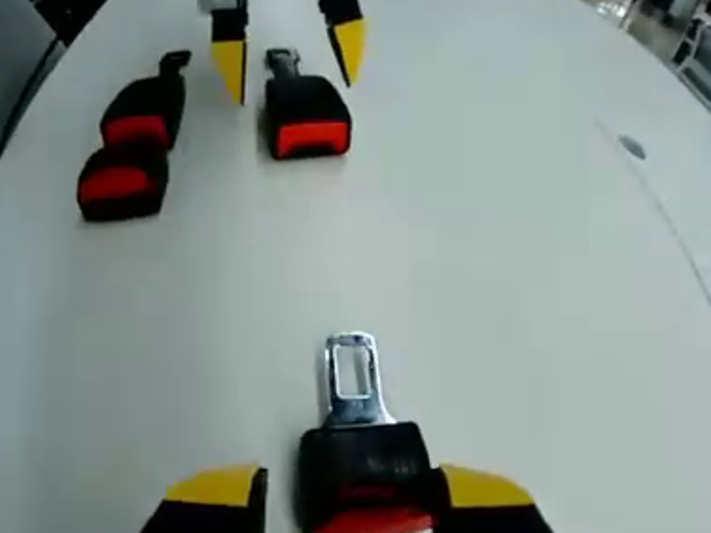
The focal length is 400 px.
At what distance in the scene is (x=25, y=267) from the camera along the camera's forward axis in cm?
17.6

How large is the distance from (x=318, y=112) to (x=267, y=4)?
290 mm

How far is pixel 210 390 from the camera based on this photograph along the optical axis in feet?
0.533

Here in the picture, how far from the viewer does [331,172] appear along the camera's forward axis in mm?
245

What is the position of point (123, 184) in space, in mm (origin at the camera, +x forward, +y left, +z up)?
(186, 123, 46)

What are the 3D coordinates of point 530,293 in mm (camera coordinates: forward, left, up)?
(219, -103, -15)

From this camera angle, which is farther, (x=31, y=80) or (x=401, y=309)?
(x=31, y=80)

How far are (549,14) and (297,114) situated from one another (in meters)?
0.705

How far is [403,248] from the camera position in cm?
22.1

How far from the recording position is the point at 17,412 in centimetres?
13.4

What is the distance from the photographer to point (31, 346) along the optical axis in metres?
0.153

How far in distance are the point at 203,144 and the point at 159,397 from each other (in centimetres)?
16.7

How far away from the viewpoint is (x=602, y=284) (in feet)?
0.769

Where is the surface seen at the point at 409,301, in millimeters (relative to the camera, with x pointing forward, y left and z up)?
(203, -28, -18)

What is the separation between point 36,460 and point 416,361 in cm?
19.2

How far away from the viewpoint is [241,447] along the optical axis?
0.151 m

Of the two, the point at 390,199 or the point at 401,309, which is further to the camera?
the point at 390,199

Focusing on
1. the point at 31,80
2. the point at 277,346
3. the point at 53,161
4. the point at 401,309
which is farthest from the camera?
the point at 31,80

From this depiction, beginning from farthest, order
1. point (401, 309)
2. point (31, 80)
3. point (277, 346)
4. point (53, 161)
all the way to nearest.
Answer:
point (31, 80) > point (53, 161) > point (401, 309) > point (277, 346)

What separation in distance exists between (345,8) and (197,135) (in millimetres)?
130

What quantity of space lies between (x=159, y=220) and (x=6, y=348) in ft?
0.383

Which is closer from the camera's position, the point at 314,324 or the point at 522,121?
the point at 314,324

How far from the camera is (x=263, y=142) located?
0.827 feet
